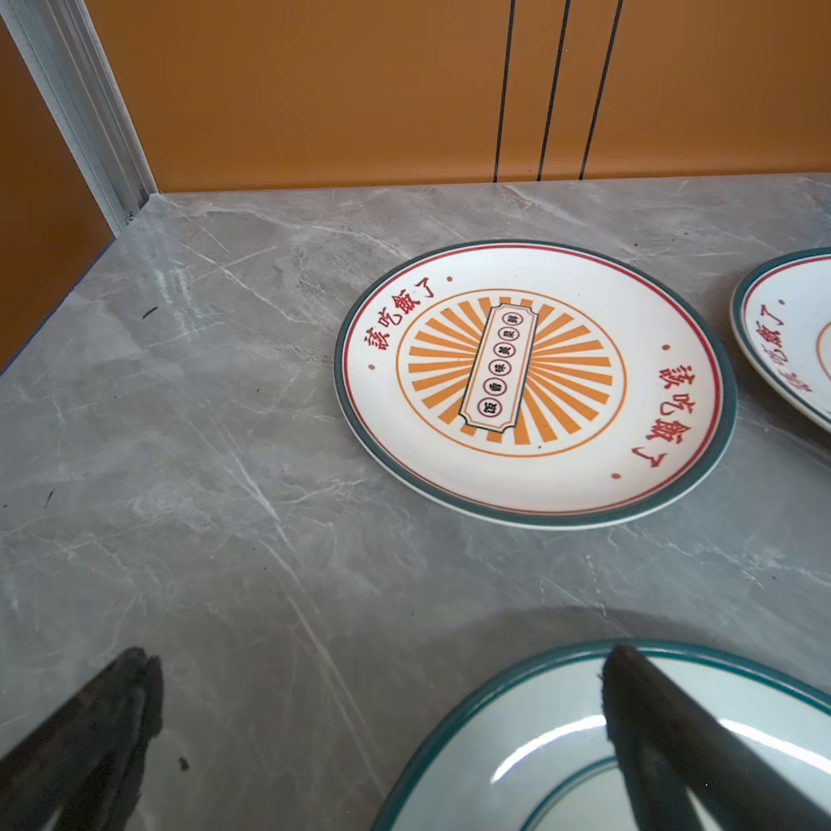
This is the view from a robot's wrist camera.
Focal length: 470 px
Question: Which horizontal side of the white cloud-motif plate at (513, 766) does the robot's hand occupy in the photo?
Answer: left

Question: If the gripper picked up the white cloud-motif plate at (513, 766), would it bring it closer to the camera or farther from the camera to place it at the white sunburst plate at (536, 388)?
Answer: farther

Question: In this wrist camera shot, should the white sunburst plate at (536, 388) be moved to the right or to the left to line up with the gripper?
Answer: left

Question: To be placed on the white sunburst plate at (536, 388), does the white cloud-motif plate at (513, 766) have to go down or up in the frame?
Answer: up

